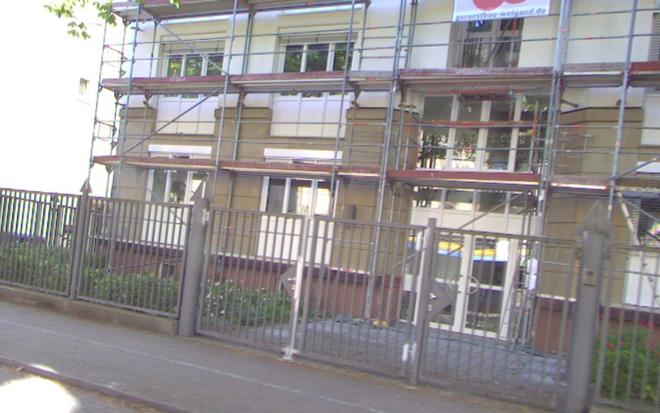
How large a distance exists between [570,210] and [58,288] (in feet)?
34.7

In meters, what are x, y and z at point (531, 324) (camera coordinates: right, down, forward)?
(3.70, 2.12, 11.91)

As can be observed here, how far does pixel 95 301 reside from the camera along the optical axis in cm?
1020

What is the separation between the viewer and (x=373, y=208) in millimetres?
14667

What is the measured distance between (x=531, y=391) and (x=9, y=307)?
857 cm

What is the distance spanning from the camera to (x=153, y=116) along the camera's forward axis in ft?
57.8

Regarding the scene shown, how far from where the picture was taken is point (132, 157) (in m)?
17.8

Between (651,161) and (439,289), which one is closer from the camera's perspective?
(439,289)

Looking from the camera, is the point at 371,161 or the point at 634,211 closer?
the point at 634,211

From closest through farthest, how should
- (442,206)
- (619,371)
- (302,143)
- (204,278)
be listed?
(619,371)
(204,278)
(442,206)
(302,143)

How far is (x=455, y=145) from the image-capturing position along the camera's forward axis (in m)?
14.8

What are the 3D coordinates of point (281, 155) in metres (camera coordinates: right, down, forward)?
(-1.22, -1.21, 15.81)

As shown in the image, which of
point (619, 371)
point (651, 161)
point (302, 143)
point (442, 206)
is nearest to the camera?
point (619, 371)

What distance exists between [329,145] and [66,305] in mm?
7359

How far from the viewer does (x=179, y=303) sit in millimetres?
9484

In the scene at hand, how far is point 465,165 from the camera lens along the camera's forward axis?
15.6 m

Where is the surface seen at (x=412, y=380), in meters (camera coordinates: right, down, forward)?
(1.05, 2.14, 8.07)

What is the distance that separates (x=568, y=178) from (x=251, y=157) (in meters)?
7.59

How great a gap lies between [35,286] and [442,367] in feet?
24.2

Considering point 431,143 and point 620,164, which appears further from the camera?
point 431,143

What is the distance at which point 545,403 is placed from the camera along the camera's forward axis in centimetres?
745

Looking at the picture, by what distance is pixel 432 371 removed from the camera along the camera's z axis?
9140mm

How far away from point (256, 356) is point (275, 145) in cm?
801
